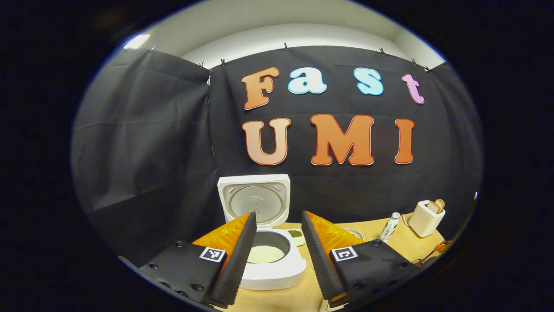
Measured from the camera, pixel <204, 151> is eighty-eight centimetres away.
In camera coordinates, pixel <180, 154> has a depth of sixty-eight centimetres.
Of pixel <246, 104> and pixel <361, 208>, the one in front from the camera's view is pixel <361, 208>.
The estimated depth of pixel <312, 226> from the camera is eleven centimetres.
